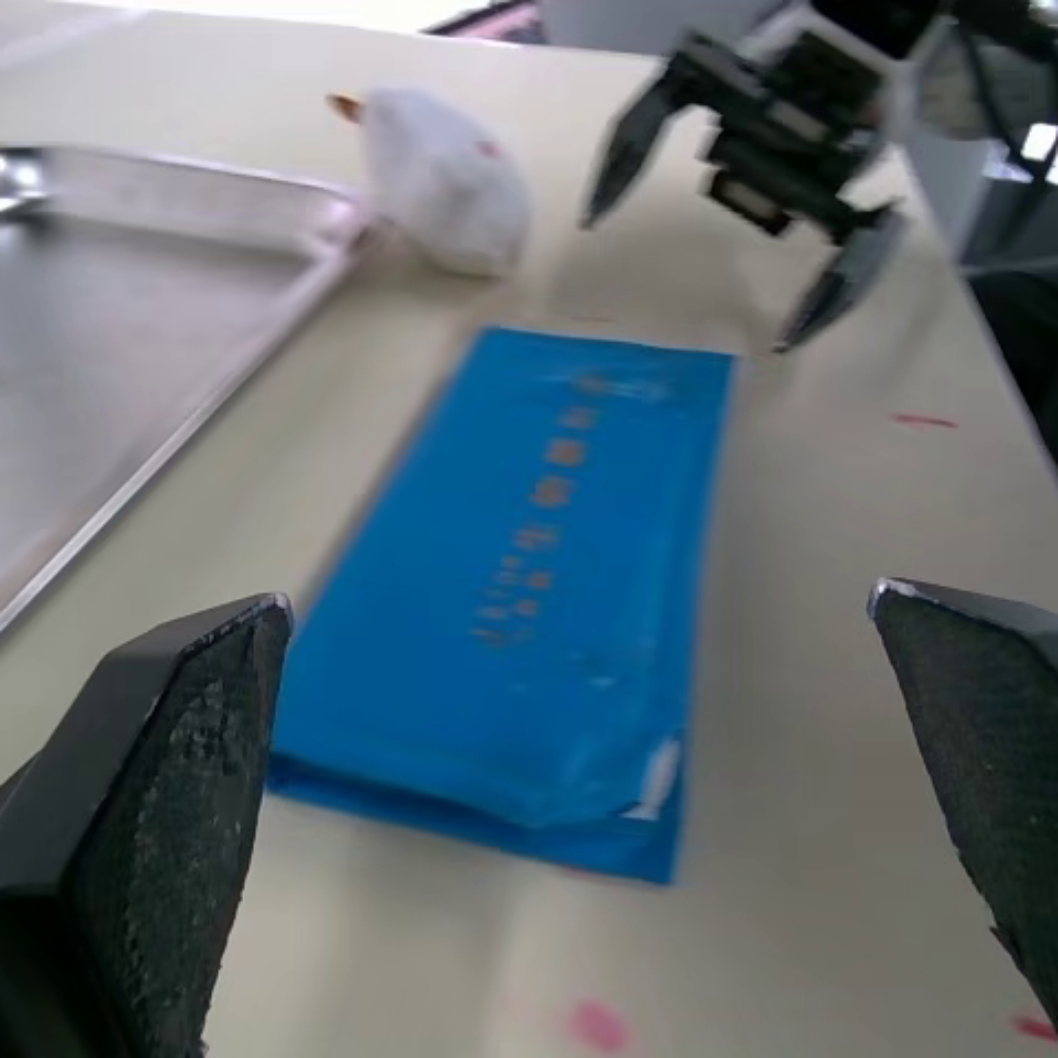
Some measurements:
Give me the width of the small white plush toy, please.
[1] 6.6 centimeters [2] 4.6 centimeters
2
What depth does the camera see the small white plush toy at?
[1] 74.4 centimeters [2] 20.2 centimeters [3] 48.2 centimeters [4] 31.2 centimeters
4
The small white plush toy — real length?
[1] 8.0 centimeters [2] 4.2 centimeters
1
